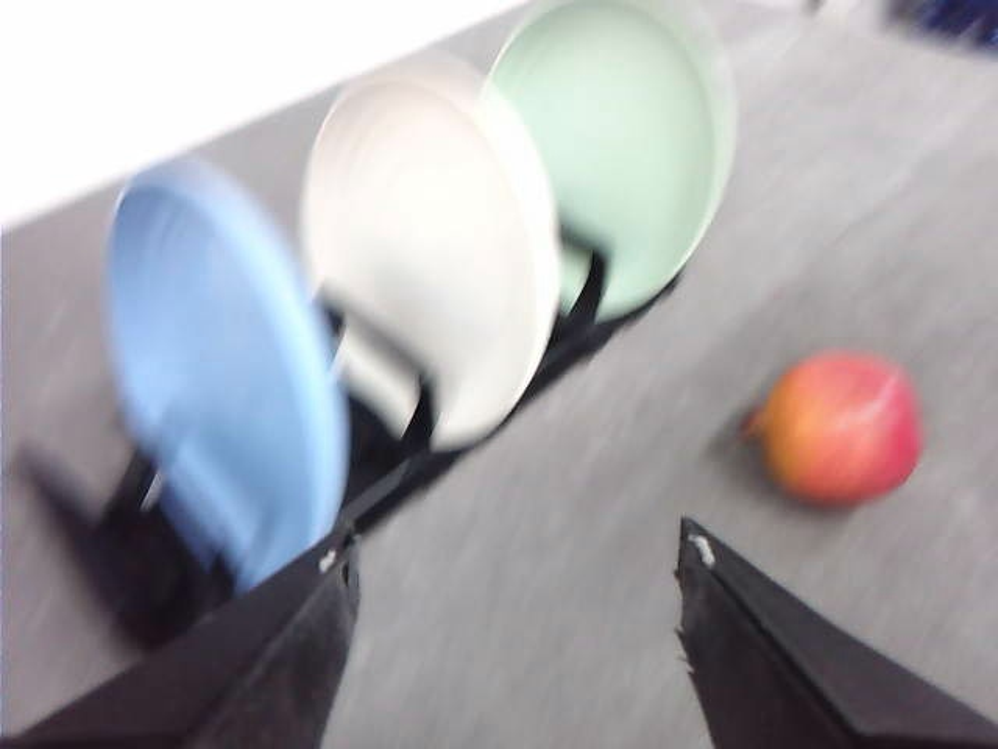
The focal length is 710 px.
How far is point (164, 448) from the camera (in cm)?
40.1
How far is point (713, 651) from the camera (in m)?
0.104
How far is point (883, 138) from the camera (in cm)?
67.8
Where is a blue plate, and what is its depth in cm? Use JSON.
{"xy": [234, 404], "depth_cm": 39.8}
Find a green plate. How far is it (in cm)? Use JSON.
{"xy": [618, 85], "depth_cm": 47.4}
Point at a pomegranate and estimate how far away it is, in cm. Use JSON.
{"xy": [836, 428], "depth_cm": 36.8}
